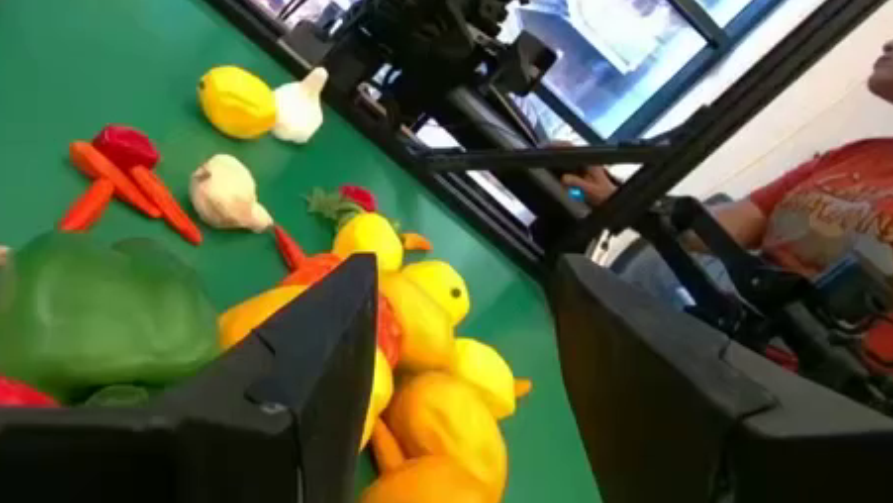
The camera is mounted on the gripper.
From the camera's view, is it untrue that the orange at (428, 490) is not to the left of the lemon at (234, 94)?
no
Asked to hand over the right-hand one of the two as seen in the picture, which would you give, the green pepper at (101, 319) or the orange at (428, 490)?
the orange
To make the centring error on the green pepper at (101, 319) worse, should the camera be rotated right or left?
right
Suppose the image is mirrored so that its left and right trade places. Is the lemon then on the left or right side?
right
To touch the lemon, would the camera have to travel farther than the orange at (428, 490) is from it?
yes
